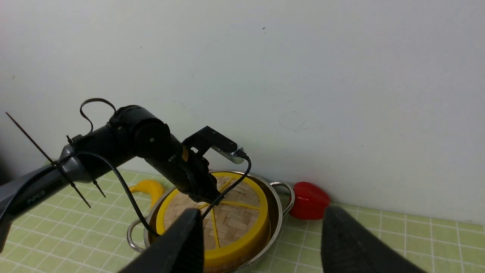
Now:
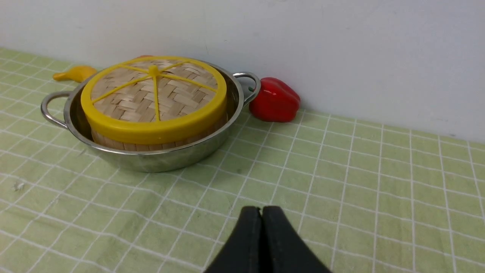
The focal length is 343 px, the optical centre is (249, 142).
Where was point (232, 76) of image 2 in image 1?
[270, 185]
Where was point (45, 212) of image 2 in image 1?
out of view
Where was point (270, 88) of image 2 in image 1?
[303, 195]
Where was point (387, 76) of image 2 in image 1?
[402, 178]
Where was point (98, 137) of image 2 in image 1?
hidden
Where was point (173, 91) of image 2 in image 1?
[226, 216]
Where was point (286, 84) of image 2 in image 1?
[316, 185]
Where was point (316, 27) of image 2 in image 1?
[335, 146]
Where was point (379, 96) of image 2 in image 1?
[398, 192]
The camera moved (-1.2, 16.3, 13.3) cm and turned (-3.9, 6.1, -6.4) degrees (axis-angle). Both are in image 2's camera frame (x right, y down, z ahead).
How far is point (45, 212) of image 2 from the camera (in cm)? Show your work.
In image 1: out of view, so can't triangulate
Estimated depth ≈ 46.6 cm
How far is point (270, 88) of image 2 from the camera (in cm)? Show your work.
In image 1: (303, 195)
Lens distortion: small
Corrected for the turn = (303, 195) rotated by (3.9, -6.1, 6.4) degrees = (261, 174)
Parallax in y = 174 − 88 = 86 px
Pixels from centre = 174 − 142 = 32 px
Depth = (focal length × move down − pixels from centre × move ahead) / parallax = (343 × 16.3 − 32 × 13.3) / 86 = (5590.9 − 425.6) / 86 = 5165.3 / 86 = 60.1 cm
